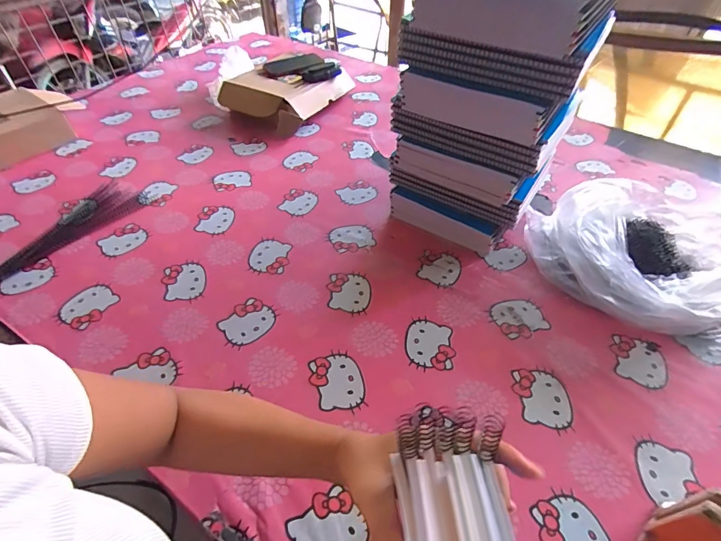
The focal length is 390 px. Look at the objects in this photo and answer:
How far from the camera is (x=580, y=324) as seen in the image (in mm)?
609

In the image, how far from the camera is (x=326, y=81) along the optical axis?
3.528 feet

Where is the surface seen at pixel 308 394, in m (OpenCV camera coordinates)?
(-0.070, 0.167, 0.528)

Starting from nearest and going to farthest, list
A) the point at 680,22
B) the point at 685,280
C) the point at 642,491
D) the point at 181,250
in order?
the point at 642,491
the point at 685,280
the point at 181,250
the point at 680,22

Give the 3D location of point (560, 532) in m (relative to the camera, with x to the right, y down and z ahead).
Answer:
(0.218, 0.285, 0.427)

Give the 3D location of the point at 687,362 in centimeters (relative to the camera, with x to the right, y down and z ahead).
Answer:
(47.8, 13.4, 57.1)

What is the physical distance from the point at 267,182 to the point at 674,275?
0.75 m

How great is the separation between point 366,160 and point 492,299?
0.46 meters

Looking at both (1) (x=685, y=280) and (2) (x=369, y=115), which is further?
(2) (x=369, y=115)

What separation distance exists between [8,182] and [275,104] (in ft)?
2.00

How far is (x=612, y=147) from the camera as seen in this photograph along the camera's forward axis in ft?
3.20

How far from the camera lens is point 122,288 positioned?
0.65m

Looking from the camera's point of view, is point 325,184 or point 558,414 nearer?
point 558,414

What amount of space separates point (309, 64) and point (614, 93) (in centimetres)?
118.3

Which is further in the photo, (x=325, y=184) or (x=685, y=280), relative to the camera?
(x=325, y=184)

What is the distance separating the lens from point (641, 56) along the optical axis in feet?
4.48

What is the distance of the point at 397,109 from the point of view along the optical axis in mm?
631

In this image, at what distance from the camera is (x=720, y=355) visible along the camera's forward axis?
0.57 metres

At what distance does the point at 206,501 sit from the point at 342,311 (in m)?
0.30

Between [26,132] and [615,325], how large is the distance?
1260mm

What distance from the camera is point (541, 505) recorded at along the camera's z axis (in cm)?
44.3

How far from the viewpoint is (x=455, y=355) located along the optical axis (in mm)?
572

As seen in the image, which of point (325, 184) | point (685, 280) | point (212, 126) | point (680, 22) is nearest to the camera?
point (685, 280)
